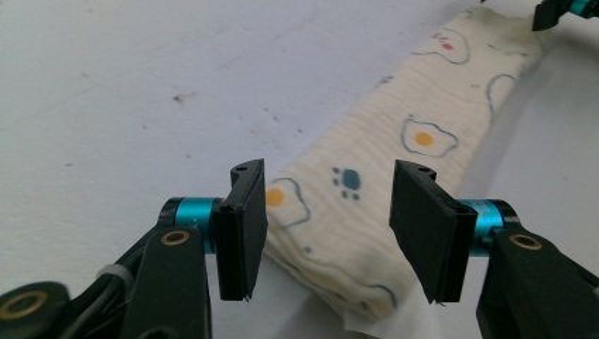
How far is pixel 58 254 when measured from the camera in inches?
4.85

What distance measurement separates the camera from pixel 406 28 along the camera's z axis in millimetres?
272

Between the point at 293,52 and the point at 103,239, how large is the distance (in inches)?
6.68

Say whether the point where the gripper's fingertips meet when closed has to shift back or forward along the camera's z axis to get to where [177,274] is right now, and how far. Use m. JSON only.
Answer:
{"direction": "back", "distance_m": 0.059}

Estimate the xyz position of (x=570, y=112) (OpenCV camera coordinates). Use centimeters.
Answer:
(21.0, -4.5, 23.6)

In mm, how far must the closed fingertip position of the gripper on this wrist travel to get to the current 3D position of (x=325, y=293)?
45

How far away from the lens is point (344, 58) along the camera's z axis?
0.760ft

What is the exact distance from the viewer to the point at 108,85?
180 millimetres

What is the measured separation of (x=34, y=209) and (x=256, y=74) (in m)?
0.140

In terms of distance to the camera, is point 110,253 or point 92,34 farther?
point 92,34

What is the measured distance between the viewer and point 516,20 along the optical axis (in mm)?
270

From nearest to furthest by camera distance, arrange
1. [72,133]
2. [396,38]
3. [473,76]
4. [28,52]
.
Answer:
[72,133], [28,52], [473,76], [396,38]

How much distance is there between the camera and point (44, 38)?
19.5 cm

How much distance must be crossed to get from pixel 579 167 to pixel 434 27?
0.541 ft

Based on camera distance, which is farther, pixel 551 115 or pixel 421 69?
pixel 551 115

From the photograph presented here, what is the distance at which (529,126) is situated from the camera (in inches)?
8.61

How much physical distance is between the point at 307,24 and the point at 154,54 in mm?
122

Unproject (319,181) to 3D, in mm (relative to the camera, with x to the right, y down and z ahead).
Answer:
(9, 5, 130)

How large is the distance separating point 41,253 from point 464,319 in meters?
0.179

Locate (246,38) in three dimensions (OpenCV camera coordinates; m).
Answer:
(-0.040, -0.098, 0.228)

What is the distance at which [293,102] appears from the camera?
0.195 meters

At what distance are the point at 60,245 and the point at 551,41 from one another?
1.379 ft

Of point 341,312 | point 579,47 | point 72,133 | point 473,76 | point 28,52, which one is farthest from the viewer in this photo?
point 579,47

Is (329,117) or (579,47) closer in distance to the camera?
(329,117)

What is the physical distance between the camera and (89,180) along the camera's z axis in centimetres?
14.4

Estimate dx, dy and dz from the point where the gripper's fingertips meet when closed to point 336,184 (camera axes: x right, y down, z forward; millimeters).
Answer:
(7, -1, 20)

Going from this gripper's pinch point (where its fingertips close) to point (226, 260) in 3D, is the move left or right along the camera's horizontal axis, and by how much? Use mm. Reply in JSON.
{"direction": "left", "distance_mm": 27}
